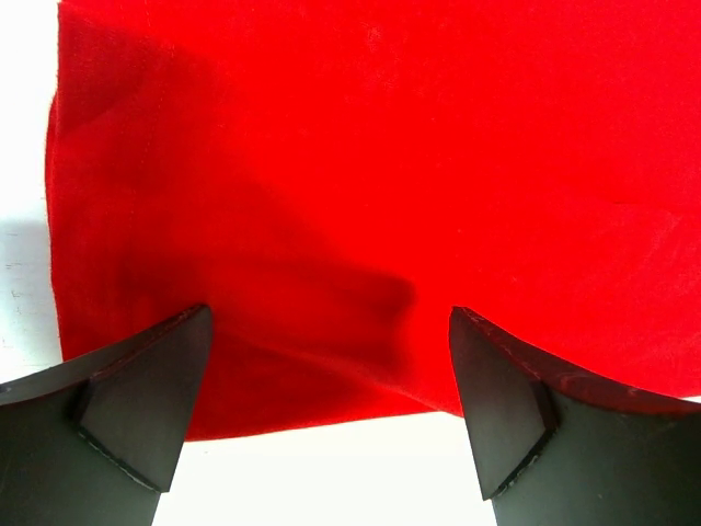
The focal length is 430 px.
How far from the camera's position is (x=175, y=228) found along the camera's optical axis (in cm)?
13.7

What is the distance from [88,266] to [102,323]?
0.020 m

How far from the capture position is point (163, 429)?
11.5cm

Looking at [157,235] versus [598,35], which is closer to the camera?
[157,235]

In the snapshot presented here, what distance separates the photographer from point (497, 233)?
0.174 metres

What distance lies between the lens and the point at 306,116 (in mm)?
138

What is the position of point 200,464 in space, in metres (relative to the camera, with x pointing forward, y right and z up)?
(0.179, -0.059, -0.083)

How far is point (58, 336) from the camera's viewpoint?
0.140 metres

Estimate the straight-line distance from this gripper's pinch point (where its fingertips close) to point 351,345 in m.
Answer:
0.028

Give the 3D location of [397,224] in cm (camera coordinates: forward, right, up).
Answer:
(16.0, 2.0, 1.6)

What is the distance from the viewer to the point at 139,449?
10.2 centimetres

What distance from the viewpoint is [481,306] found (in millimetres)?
187

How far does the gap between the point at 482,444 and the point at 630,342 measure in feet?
0.519

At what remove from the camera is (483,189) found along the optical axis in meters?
0.165

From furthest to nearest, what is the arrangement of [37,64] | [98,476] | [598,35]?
1. [598,35]
2. [37,64]
3. [98,476]

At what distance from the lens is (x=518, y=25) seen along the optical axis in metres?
0.146

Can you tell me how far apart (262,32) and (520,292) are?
145mm

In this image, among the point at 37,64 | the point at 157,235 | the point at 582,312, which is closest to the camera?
the point at 37,64

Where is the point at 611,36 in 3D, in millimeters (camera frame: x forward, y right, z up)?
(158, 100, 85)

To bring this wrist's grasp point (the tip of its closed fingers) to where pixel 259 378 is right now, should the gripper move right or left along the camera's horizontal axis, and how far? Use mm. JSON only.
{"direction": "left", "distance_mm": 27}

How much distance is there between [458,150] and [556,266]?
0.244 feet

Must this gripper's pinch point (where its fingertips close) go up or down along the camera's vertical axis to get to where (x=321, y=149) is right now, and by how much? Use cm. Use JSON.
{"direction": "up", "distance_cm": 5.6}

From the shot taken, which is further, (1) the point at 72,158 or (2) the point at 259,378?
(2) the point at 259,378

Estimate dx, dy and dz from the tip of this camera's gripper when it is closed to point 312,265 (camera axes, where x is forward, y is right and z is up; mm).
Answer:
(6, -5, 17)

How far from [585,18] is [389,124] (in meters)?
0.082

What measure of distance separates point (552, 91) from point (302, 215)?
105 millimetres

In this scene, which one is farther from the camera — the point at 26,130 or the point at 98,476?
the point at 26,130
